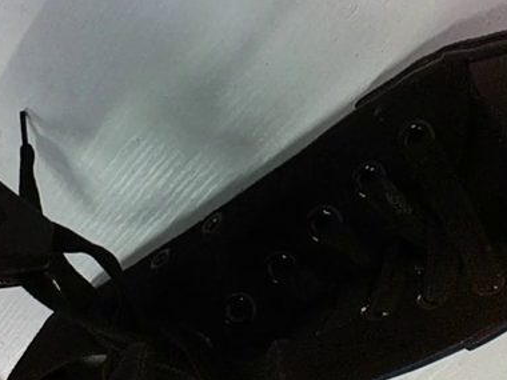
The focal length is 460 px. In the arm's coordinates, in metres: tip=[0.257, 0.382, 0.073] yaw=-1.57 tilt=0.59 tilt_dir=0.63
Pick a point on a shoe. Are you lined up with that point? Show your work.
Shoe: pixel (436, 219)
Spot straight below the gripper: (253, 317)
Gap right in the image ~ 0.047 m
Gap up in the image ~ 0.028 m
Image right, in the arm's axes = (cos(yaw), sin(yaw)) = (cos(-1.57), sin(-1.57)) = (0.001, -1.000)
Image up, in the arm's axes = (-sin(yaw), cos(yaw)) = (1.000, 0.001)
Move = gap right * image right + gap up * image up = 0.047 * (0.001, -1.000) + 0.028 * (1.000, 0.001) = (0.028, -0.047) m
Target = tip + move = (0.257, 0.382) + (0.028, -0.047) = (0.285, 0.335) m
Length of the move = sqrt(0.028**2 + (-0.047)**2) = 0.055 m
Lined up (within 0.02 m)? 0.055 >= 0.02, so no
